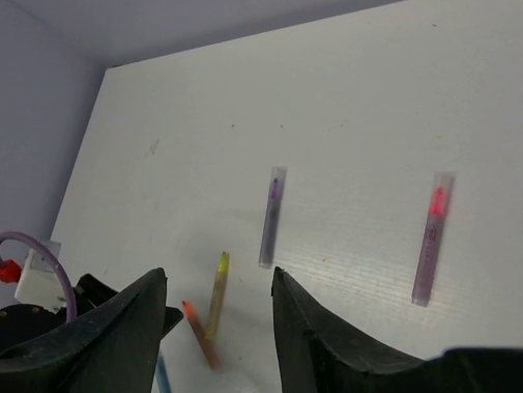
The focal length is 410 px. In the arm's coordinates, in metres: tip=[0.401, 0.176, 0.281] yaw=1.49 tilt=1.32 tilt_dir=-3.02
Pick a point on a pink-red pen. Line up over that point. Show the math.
Pink-red pen: at (430, 240)
Where the gripper would land: (428, 342)
Gap right in the picture: about 0.017 m
Gap up in the picture: about 0.088 m
Picture right, in the arm's axes = (cos(yaw), sin(yaw)) = (cos(1.49), sin(1.49)) = (0.081, 0.997)
Picture up, in the arm's axes = (-sin(yaw), cos(yaw)) = (-0.997, 0.081)
Move = gap right * picture right + gap up * picture up = 0.017 * (0.081, 0.997) + 0.088 * (-0.997, 0.081) = (-0.086, 0.024) m
Goal = tip + move = (0.401, 0.176) + (-0.086, 0.024) = (0.315, 0.200) m
Length of the move = sqrt((-0.086)^2 + 0.024^2) = 0.089 m
Lined up to begin with (within 0.02 m)? 0.089 >= 0.02, so no
